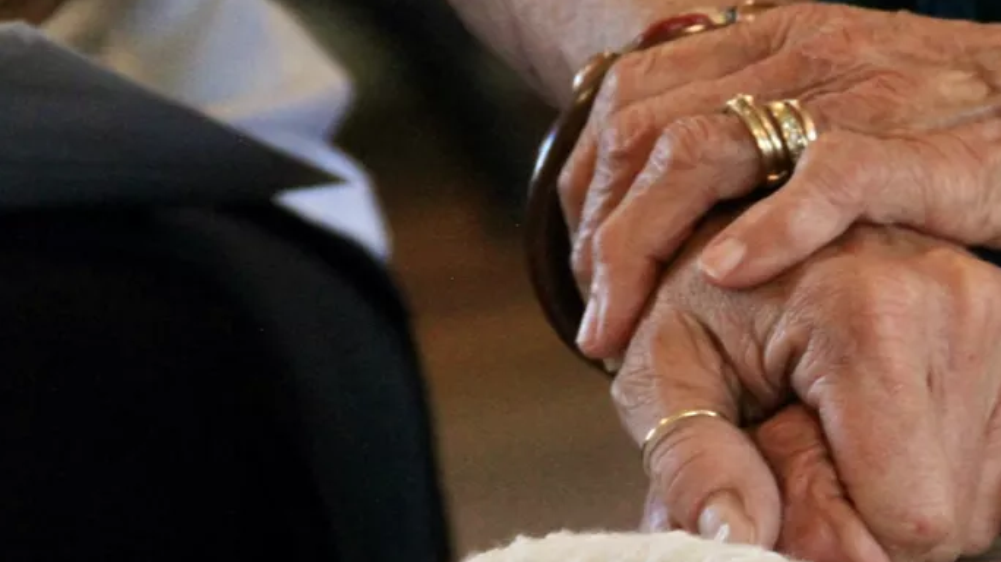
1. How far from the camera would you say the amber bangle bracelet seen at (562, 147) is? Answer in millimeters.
607 millimetres.
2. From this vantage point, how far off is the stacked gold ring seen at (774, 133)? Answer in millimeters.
562 millimetres.
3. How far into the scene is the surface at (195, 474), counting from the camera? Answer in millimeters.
586 millimetres.
